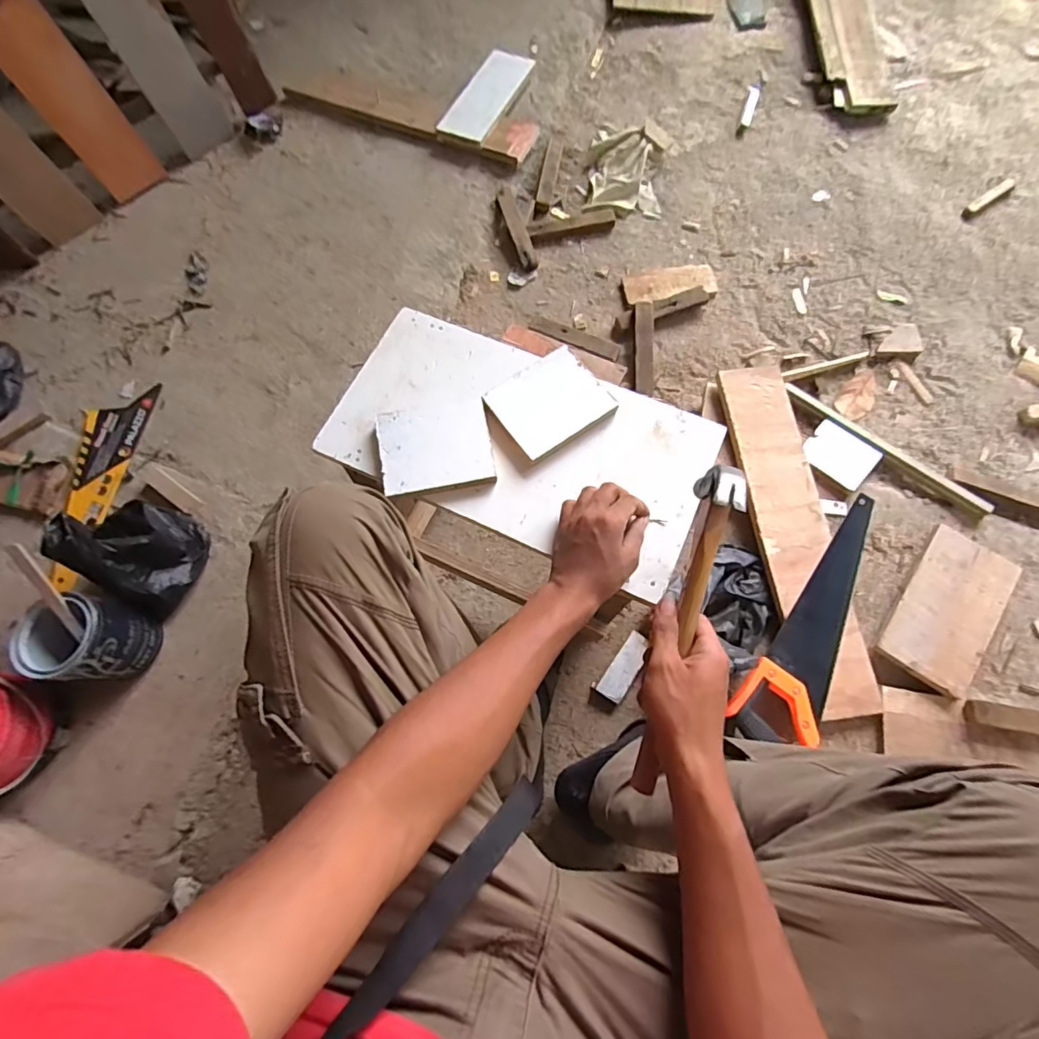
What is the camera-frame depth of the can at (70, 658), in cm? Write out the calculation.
Edges: (4, 643), (164, 635)
Actual size parallel to the image plane ≈ 21.9 cm
Size in the image = √((164 − 4)² + (643 − 635)²) = 160 px
Focal length ≈ 520 px
Depth = focal length × actual size ÷ size in the image = 520 × 21.9 ÷ 160 = 71.2 cm
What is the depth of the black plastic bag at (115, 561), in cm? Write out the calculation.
Edges: (57, 513), (189, 593)
Actual size parallel to the image plane ≈ 22.4 cm
Size in the image = √((189 − 57)² + (593 − 513)²) = 154 px
Depth = focal length × actual size ÷ size in the image = 520 × 22.4 ÷ 154 = 75.6 cm
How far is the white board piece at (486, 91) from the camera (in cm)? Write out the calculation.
Edges: (518, 55), (455, 139)
Actual size parallel to the image plane ≈ 21.5 cm
Size in the image = √((518 − 455)² + (139 − 55)²) = 105 px
Depth = focal length × actual size ÷ size in the image = 520 × 21.5 ÷ 105 = 106.5 cm
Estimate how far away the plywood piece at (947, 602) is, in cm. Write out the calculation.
Edges: (983, 545), (916, 680)
Actual size parallel to the image plane ≈ 21.5 cm
Size in the image = √((983 − 916)² + (680 − 545)²) = 151 px
Depth = focal length × actual size ÷ size in the image = 520 × 21.5 ÷ 151 = 74.0 cm
